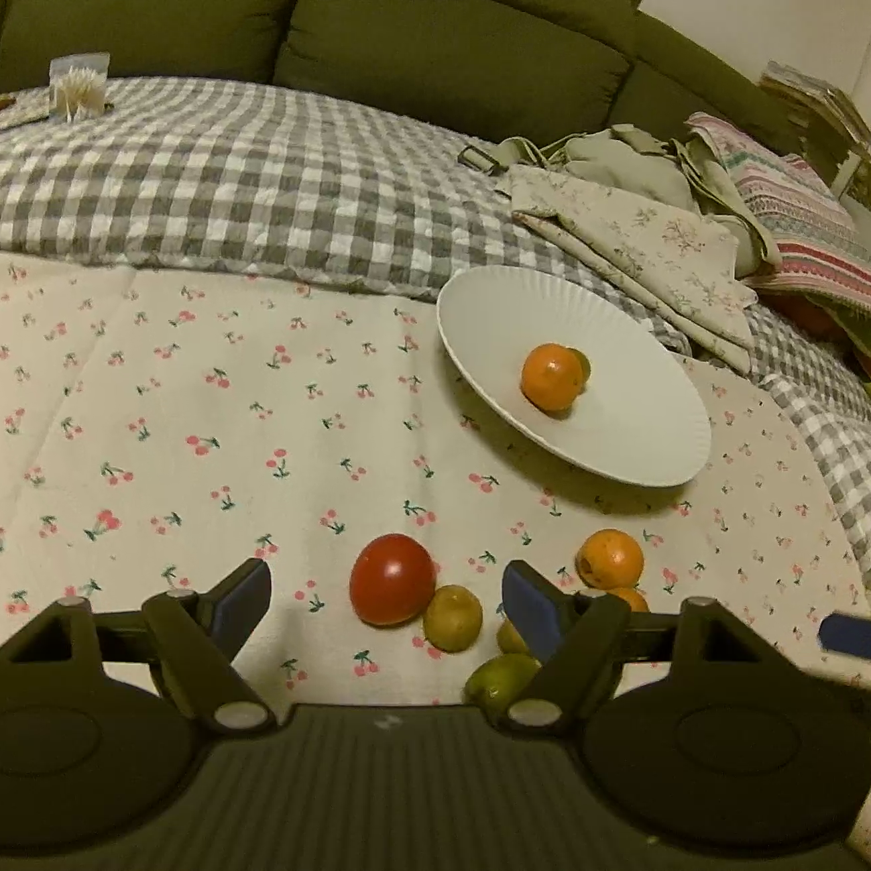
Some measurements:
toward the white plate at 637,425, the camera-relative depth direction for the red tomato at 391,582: farther
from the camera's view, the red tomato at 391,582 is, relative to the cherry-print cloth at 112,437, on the right.
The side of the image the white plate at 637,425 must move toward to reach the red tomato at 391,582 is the left.
